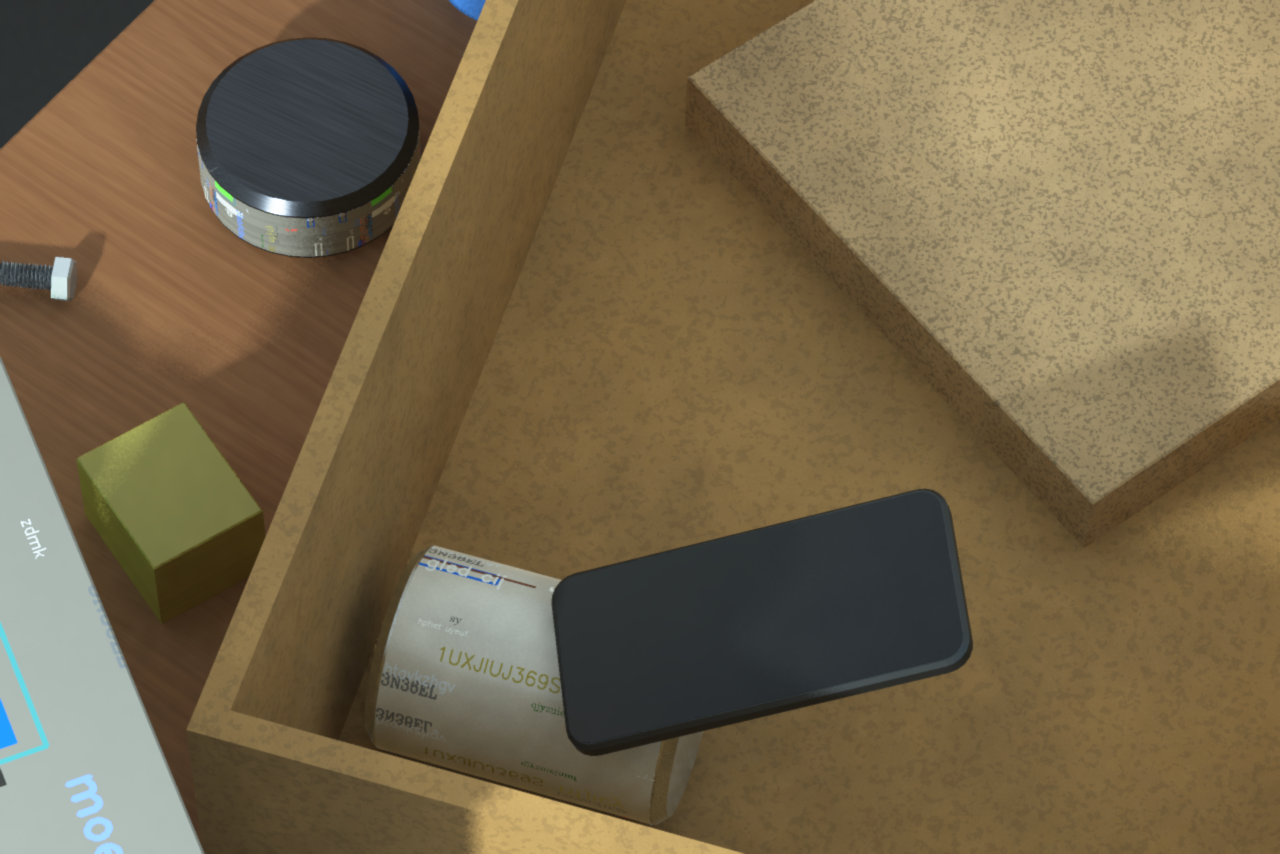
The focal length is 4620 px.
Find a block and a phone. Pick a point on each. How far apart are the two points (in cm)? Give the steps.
Block: at (172, 512), depth ~ 165.7 cm
Phone: at (761, 622), depth ~ 156.1 cm
Difference in the image plane ~ 21.2 cm
Depth difference = 165.7 - 156.1 = 9.6 cm
Straight-line distance = sqrt(difference in the image plane**2 + depth difference**2) = sqrt(21.2**2 + 9.6**2) = 23.3 cm
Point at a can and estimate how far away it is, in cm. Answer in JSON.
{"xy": [500, 691], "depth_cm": 158.5}
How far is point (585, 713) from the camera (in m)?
1.564
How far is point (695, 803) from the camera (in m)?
1.638
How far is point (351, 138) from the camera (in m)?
1.753
